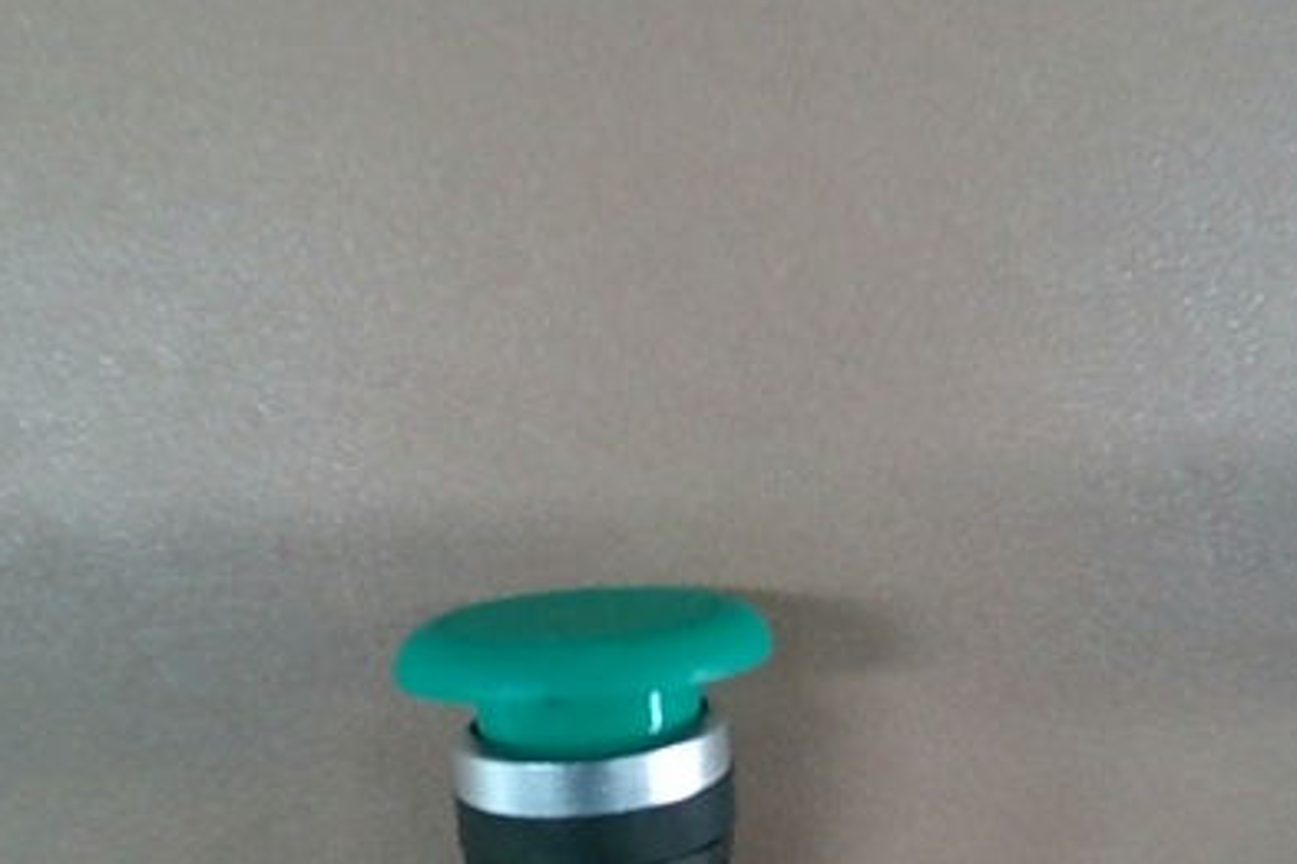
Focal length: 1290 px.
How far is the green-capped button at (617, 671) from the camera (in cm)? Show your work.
Actual span ≈ 3.7 cm
Edges: (403, 688), (762, 660)
Span in pixels = √((762 - 403)² + (688 - 660)²) = 360 px
Distance = focal length × actual span / span in pixels = 1290 × 3.7 / 360 = 13.3 cm
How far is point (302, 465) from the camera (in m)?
0.15
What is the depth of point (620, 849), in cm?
12.9
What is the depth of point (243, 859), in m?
0.16
